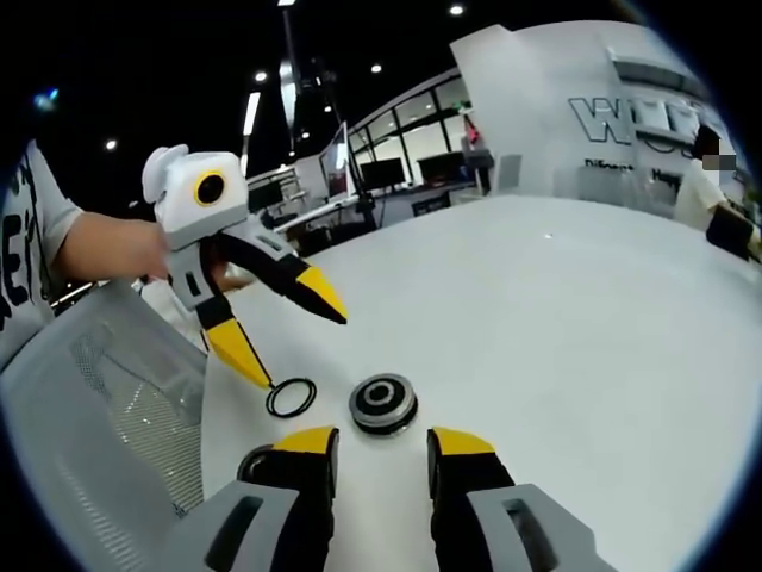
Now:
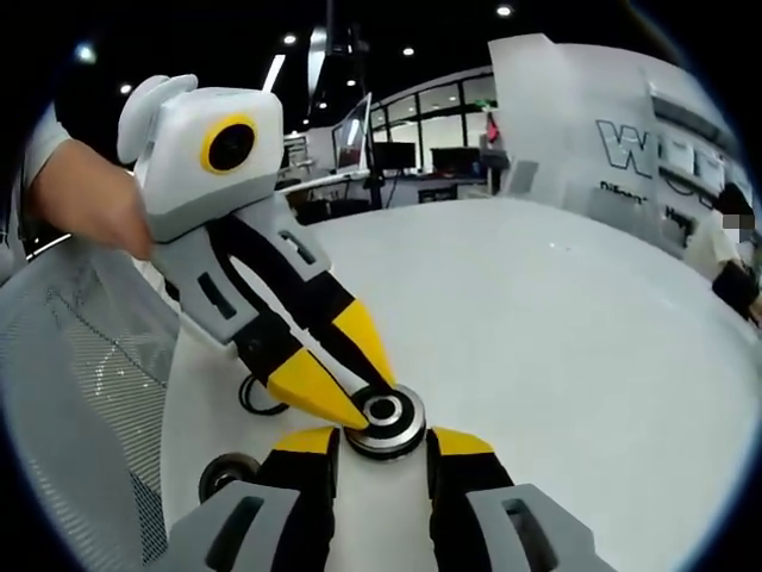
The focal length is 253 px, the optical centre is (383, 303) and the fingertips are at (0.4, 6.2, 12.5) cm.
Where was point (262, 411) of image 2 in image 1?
[286, 414]
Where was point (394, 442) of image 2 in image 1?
[389, 416]
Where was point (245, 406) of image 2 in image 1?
[272, 413]
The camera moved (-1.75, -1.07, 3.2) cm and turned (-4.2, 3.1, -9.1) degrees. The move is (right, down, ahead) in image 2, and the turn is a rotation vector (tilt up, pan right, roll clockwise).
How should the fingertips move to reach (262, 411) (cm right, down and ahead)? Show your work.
Match in image 1: (286, 414)
Lens distortion: too large to triangulate
Estimated depth ≈ 13.6 cm
Right of the camera ≈ -7.6 cm
Down from the camera ≈ 6.8 cm
Offset = (right, down, depth) − fingertips = (-7.6, 6.8, 13.6) − (0.4, 6.2, 12.5) = (-8.0, 0.6, 1.1) cm
Would closing now pinch that exact spot? no
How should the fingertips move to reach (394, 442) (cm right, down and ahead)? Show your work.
Match in image 1: (389, 416)
Lens distortion: too large to triangulate
Estimated depth ≈ 10.3 cm
Right of the camera ≈ 0.5 cm
Down from the camera ≈ 6.3 cm
Offset = (right, down, depth) − fingertips = (0.5, 6.3, 10.3) − (0.4, 6.2, 12.5) = (0.1, 0.1, -2.2) cm
Would closing now pinch that exact spot? yes
